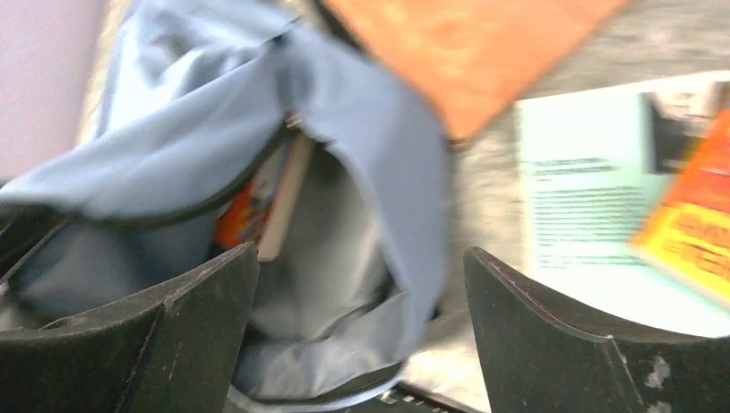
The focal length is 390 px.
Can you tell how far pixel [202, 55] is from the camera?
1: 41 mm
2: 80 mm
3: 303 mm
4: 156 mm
3
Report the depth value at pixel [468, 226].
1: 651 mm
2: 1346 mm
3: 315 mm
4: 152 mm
3
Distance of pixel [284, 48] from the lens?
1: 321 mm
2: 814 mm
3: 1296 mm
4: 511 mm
1
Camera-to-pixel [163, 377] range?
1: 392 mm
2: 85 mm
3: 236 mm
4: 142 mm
2
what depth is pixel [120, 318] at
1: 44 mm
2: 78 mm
2
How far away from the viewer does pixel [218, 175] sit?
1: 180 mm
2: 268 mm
2
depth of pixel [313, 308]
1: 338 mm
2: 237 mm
1
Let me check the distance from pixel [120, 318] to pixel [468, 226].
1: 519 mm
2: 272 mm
2
